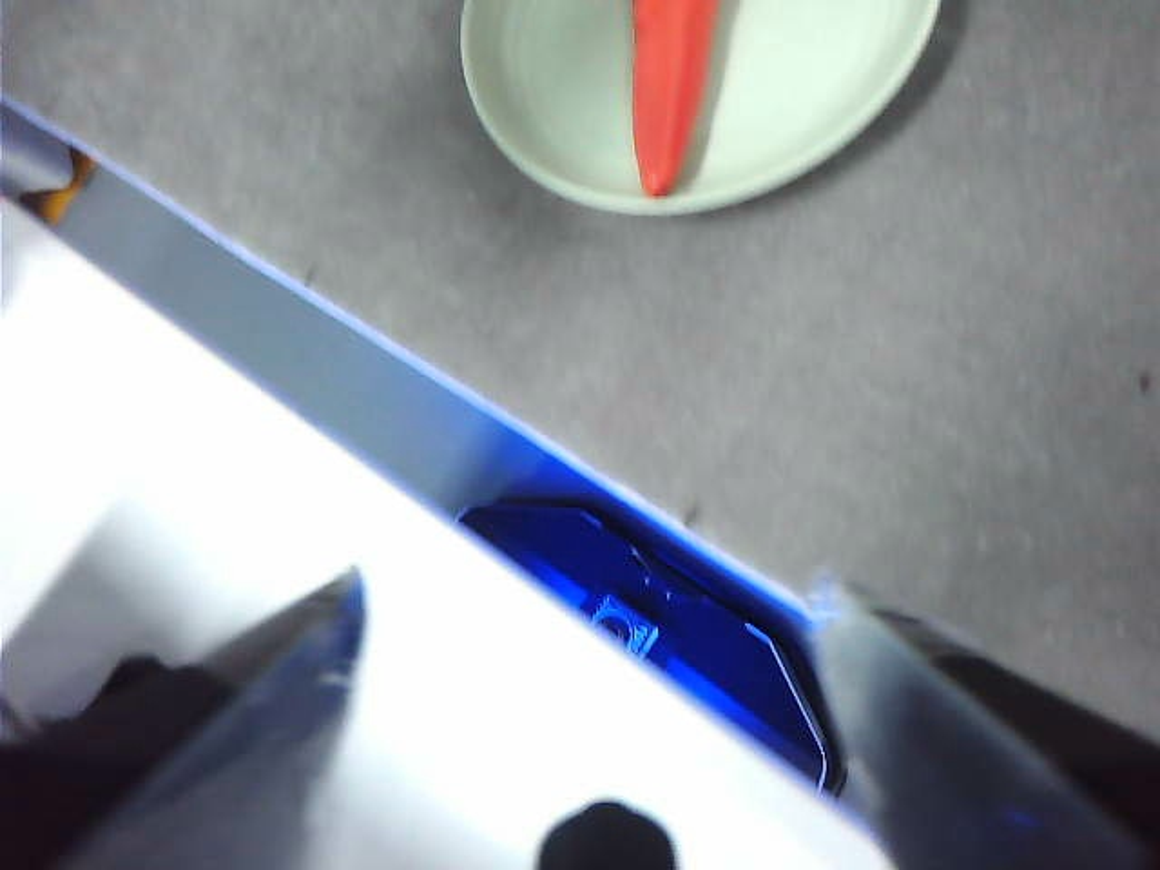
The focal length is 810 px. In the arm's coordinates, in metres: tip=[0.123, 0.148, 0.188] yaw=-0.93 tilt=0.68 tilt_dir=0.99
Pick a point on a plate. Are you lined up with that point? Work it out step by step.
Plate: at (542, 109)
Spot straight below the gripper: (719, 625)
Gap right in the image ≈ -0.072 m
Gap up in the image ≈ 0.227 m
Image right, in the arm's axes = (cos(yaw), sin(yaw)) = (cos(-0.93), sin(-0.93)) = (0.598, -0.802)
Image up, in the arm's axes = (-sin(yaw), cos(yaw)) = (0.802, 0.598)
Move = gap right * image right + gap up * image up = -0.072 * (0.598, -0.802) + 0.227 * (0.802, 0.598) = (0.139, 0.193) m
New position = tip + move = (0.123, 0.148) + (0.139, 0.193) = (0.262, 0.341) m
Distance to move = sqrt(0.139^2 + 0.193^2) = 0.238 m
Lined up (within 0.02 m)? 0.238 >= 0.02, so no
